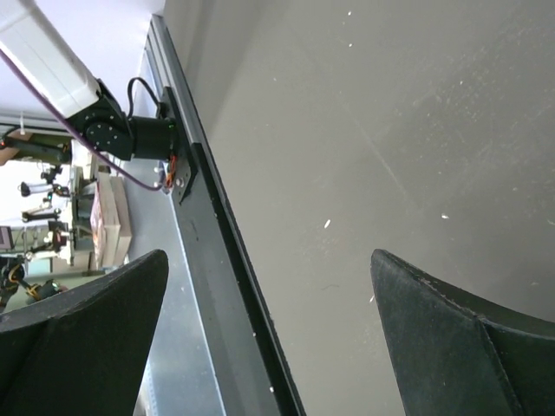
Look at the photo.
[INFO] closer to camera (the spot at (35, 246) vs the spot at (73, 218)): The spot at (73, 218)
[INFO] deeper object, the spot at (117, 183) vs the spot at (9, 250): The spot at (9, 250)
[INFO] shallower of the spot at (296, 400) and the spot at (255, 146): The spot at (296, 400)
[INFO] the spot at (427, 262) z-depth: 18 cm
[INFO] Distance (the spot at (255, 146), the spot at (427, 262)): 20 cm
